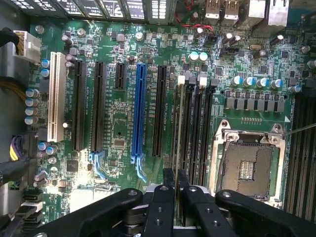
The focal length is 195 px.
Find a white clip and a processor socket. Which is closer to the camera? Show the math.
White clip: at (181, 79), depth ≈ 17.8 cm
Processor socket: at (247, 168), depth ≈ 20.1 cm
Compare the depths: 17.8 < 20.1
Closer to the camera: white clip
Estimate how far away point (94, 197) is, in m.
0.20
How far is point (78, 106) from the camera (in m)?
0.19
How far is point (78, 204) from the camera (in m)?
0.20
